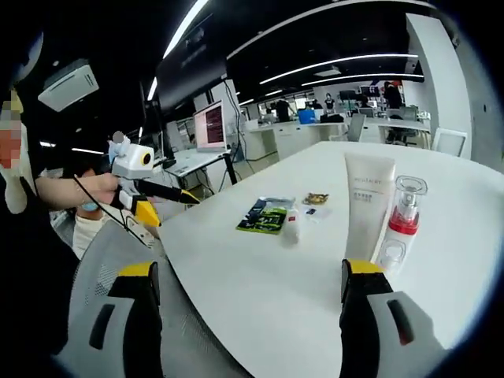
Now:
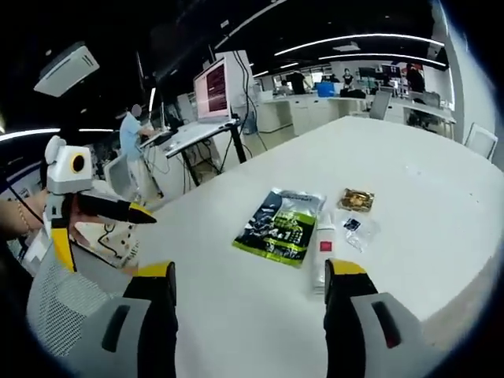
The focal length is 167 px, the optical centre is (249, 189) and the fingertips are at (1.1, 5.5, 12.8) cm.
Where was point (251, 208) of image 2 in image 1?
[245, 209]
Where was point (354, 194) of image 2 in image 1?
[315, 195]
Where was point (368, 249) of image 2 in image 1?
[321, 223]
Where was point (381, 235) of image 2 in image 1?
[333, 216]
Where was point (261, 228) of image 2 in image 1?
[252, 219]
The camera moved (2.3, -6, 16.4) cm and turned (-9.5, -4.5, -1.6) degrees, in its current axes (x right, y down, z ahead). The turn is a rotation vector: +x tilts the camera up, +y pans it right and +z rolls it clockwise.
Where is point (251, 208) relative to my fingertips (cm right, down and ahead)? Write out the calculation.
Match in image 1: (245, 209)
Lens distortion: small
Without the rotation = (245, 209) rotated by (9.5, 4.5, 1.6) degrees = (258, 181)
Disparity in y = 181 − 208 = -27 px
Pixels from centre = 181 − 189 = -8 px
Depth = (focal length × move down − pixels from centre × move ahead) / disparity = (167 × (-6) − (-8) × 16.4) / (-27) = (-1002 − (-131.2)) / (-27) = -870.8 / (-27) = 32.3 cm
Right of the camera = (x − centre x) × depth / focal length = (251 − 249) × 32.3 / 167 = 0.4 cm
Down from the camera = (y − centre y) × depth / focal length = (208 − 189) × 32.3 / 167 = 3.7 cm
From the fingertips = (right, down, depth) − fingertips = (0.4, 3.7, 32.3) − (1.1, 5.5, 12.8) = (-0.7, -1.8, 19.5) cm
Between the fingers? no
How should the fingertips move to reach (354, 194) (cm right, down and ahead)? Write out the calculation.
Match in image 1: (315, 195)
Lens distortion: significant, but it mostly cancels in the depth
Without the rotation = (315, 195) rotated by (9.5, 4.5, 1.6) degrees = (331, 169)
Disparity in y = 169 − 194 = -25 px
Pixels from centre = 169 − 189 = -20 px
Depth = (focal length × move down − pixels from centre × move ahead) / disparity = (167 × (-6) − (-20) × 16.4) / (-25) = (-1002 − (-328)) / (-25) = -674 / (-25) = 27.0 cm
Right of the camera ≈ 19.9 cm
Down from the camera ≈ 0.9 cm
From the fingertips = (right, down, depth) − fingertips = (19.9, 0.9, 27.0) − (1.1, 5.5, 12.8) = (18.8, -4.6, 14.2) cm
Between the fingers? no
